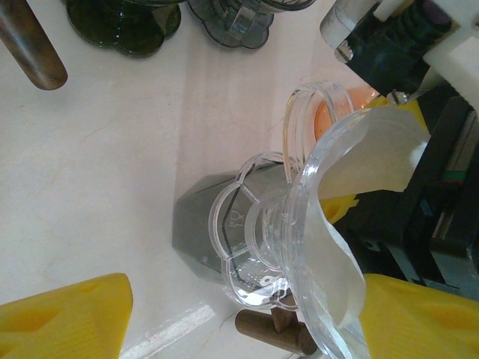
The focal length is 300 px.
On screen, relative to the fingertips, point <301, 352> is lower.
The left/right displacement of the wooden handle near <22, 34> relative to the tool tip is 0.117 metres to the left.
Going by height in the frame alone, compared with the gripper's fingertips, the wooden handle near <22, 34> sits higher.
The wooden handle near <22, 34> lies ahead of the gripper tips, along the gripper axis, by 0.102 metres.
